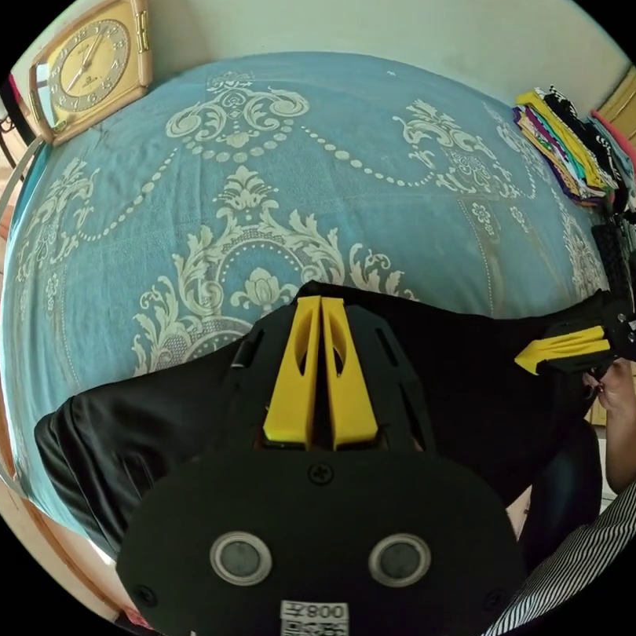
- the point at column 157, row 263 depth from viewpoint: 26.0 cm.
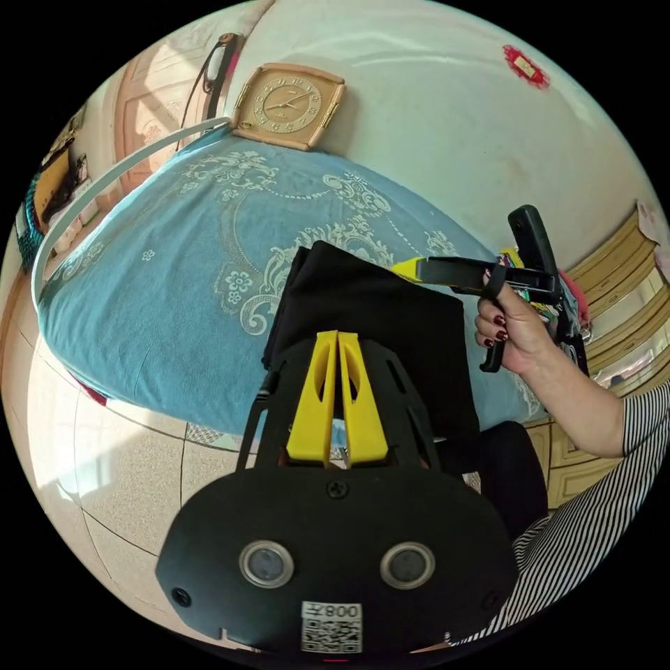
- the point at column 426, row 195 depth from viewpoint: 100.3 cm.
